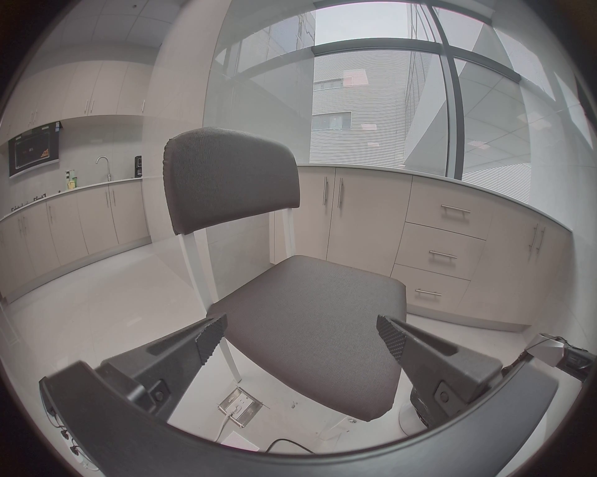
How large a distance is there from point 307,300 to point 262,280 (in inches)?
5.16

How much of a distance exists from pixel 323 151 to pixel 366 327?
1393 mm

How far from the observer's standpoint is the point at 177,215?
0.221m

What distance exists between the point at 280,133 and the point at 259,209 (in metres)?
0.823

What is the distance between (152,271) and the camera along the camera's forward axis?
105.0 centimetres

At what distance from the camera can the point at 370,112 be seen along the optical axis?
101.2 cm

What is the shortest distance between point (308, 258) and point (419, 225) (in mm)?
567

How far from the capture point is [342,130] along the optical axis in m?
1.164

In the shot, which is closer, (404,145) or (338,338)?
(338,338)

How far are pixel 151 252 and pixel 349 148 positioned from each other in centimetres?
219.0

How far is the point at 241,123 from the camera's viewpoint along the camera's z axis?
648 millimetres

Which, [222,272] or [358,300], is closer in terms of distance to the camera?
[358,300]

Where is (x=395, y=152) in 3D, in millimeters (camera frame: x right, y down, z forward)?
(743, -667, 1041)

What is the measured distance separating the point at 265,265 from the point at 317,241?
0.425 meters

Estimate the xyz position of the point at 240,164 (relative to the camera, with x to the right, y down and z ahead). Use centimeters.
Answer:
(-12.4, -15.8, 31.3)

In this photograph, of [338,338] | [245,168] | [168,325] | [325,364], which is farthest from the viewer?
[168,325]

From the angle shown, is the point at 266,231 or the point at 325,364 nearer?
the point at 325,364

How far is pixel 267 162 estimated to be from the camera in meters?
0.381

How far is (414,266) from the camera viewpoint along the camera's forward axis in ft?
2.329

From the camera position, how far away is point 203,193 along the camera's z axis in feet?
0.831

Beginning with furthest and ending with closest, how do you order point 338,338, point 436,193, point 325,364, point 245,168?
1. point 436,193
2. point 245,168
3. point 338,338
4. point 325,364

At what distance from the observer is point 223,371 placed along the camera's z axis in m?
0.489

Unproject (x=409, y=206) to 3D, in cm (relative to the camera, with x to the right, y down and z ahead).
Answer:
(51.5, -15.0, 65.4)
